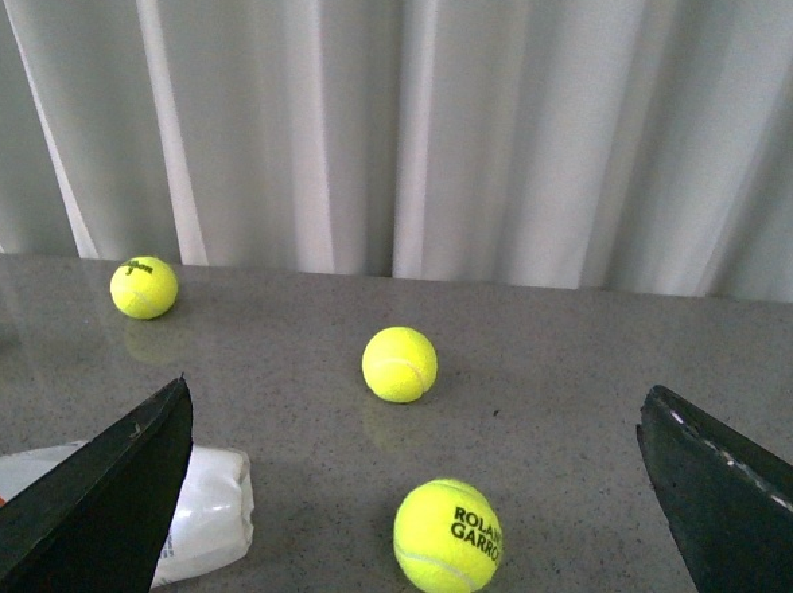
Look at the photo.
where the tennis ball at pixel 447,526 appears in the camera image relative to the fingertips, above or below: below
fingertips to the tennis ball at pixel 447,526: 9.6 inches
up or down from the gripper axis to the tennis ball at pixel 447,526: down
